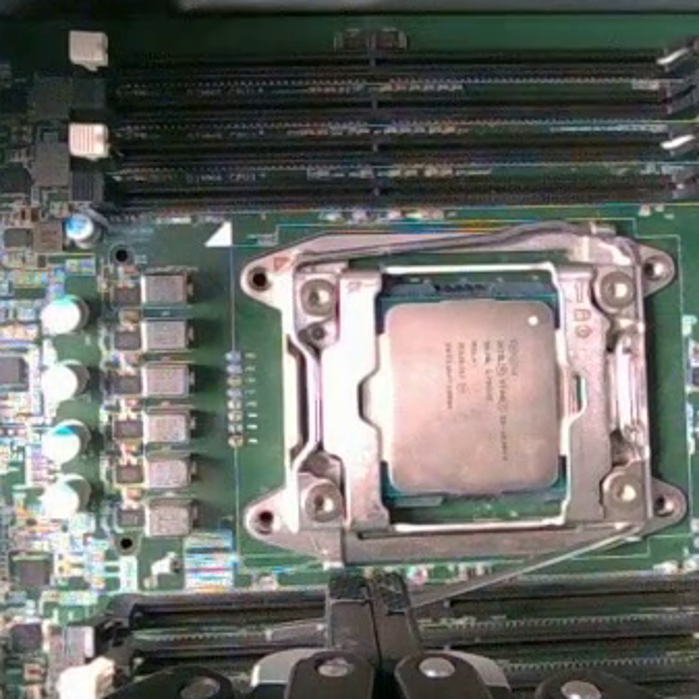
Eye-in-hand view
Laying a cloth over one half of the frame, left or right, which half leaves the part of the thin shiny silver cpu cover located at (596, 395) covered?
Answer: Right
Suppose the image were accidentally flipped left-to-right. On which side of centre would the thin shiny silver cpu cover located at (596, 395) then be, left or right?
Answer: Left
